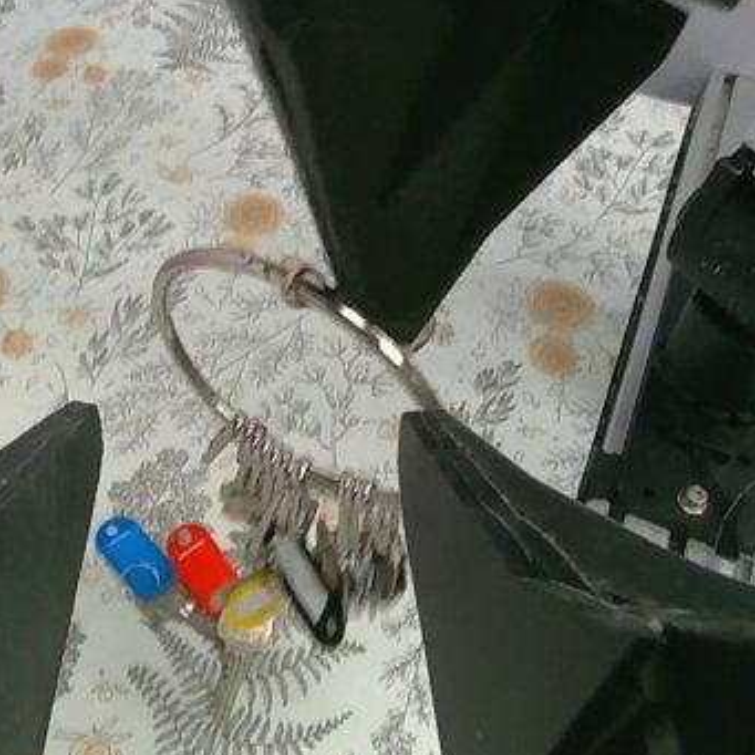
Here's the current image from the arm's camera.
Input: Reading the photo right to left like a line of Arabic text, do you come to the red key located at (204, 570) after or before the photo's centre?
Output: after
Input: If the image centre were the origin and the x-axis pointed right, would the blue key located at (120, 541)'s x value be negative or positive?
Output: negative
